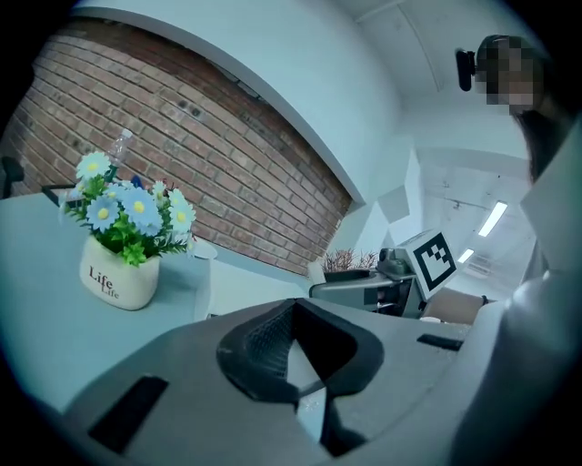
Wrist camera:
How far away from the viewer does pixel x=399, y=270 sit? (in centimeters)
13.8 cm
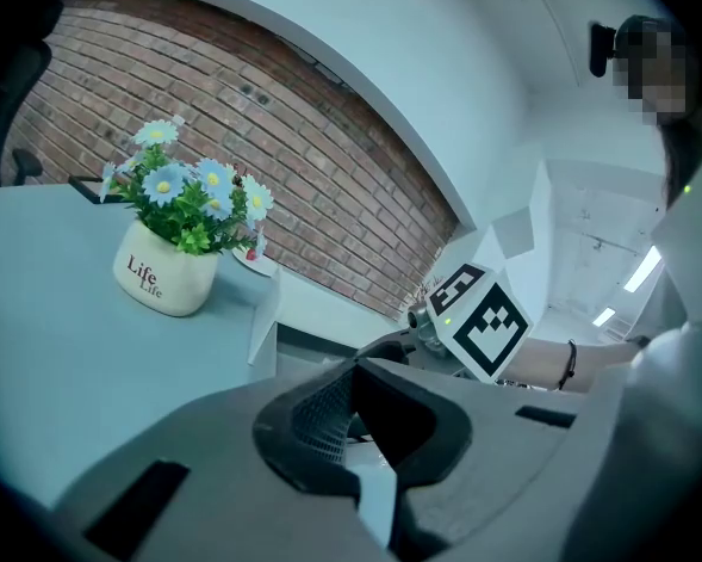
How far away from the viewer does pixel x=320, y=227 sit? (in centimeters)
64.1 cm
